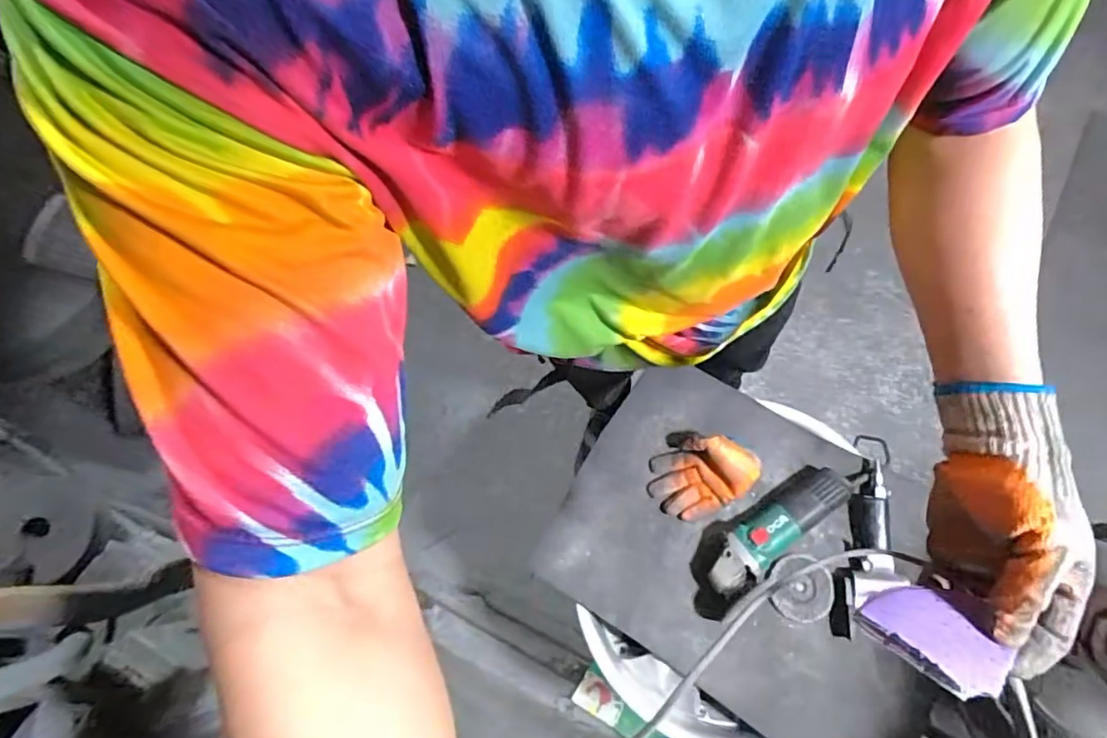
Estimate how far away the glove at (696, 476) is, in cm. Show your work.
Edge pixels: (649, 469), (761, 469)
Physical size ≈ 17.0 cm
Size in pixels = 761 - 649 = 112 px
Focal length ≈ 570 px
Depth = focal length · physical size / size in pixels = 570 · 17.0 / 112 = 86.5 cm
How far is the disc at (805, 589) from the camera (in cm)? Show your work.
Edge pixels: (800, 553), (800, 624)
Physical size ≈ 10.4 cm
Size in pixels = 624 - 553 = 71 px
Depth = focal length · physical size / size in pixels = 570 · 10.4 / 71 = 83.5 cm
